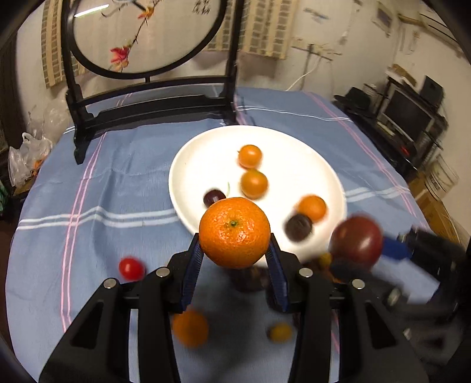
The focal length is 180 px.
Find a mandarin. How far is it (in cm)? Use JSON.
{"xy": [234, 228], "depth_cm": 9.4}
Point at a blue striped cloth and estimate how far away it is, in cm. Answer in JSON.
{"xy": [97, 211], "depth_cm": 19.0}
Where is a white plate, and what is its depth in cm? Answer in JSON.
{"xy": [205, 165], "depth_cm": 27.7}
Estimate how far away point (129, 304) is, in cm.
6.1
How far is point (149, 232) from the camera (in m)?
0.206
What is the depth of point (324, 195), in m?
0.261
